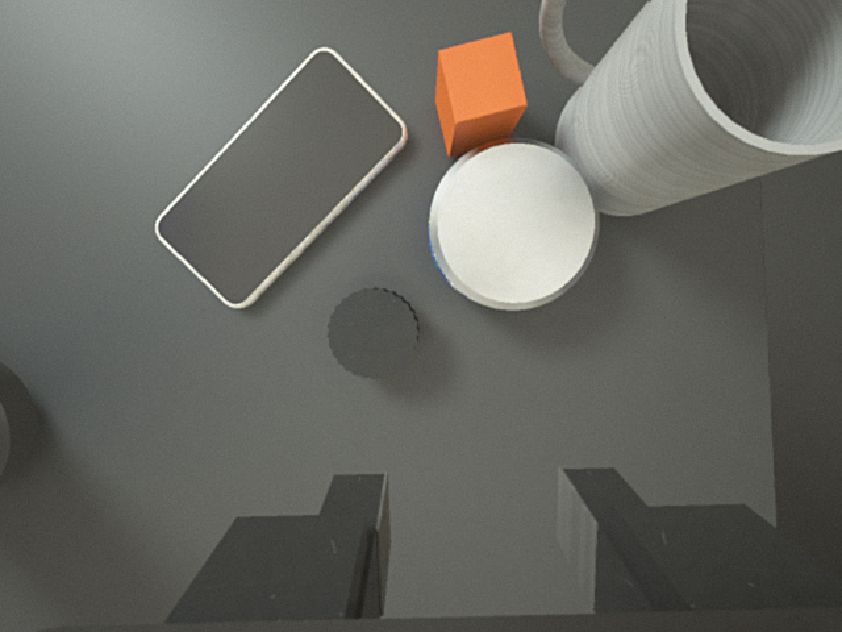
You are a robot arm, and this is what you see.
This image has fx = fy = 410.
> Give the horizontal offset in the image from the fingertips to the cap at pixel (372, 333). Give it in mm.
Roughly 37mm to the left for the cap at pixel (372, 333).
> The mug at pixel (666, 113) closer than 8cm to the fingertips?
No
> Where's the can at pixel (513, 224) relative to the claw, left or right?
The can at pixel (513, 224)? right.
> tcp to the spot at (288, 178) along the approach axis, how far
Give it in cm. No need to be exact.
Approx. 15cm.
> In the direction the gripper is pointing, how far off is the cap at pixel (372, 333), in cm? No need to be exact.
Approx. 13cm.
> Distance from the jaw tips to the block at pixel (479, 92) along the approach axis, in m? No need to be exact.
Estimated 0.11m.
